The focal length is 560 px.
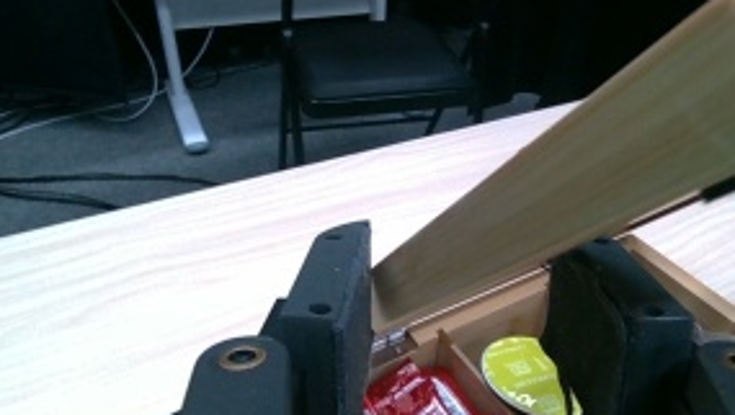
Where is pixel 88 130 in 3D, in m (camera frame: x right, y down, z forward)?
(-0.873, -0.241, 1.860)

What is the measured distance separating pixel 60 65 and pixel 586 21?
4.949 feet

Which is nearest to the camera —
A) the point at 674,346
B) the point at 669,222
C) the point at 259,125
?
the point at 674,346

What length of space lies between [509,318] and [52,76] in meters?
1.808

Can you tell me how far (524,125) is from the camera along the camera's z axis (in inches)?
23.98

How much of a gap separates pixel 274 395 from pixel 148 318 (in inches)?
13.14

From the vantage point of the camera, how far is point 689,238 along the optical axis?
44.6 cm

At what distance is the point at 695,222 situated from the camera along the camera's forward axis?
46.4 cm

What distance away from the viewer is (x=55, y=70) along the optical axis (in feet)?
5.636

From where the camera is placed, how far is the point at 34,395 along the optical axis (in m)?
0.317

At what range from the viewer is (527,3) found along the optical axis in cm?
166.3

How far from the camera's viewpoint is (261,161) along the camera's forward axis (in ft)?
5.733

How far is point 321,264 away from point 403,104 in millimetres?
1141

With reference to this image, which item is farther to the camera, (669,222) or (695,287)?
(669,222)

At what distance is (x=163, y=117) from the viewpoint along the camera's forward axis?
6.423 ft

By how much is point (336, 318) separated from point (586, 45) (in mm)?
1744

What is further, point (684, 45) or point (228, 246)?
point (228, 246)

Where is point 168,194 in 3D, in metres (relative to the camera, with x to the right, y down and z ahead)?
(-0.537, -0.033, 1.582)

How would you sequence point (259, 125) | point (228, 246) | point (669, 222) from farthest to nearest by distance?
1. point (259, 125)
2. point (669, 222)
3. point (228, 246)

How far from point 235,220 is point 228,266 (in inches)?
2.21

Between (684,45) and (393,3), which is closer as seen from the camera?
(684,45)

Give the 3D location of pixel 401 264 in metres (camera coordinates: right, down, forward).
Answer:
(0.006, 0.011, 0.105)

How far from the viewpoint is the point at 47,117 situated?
1.914 metres
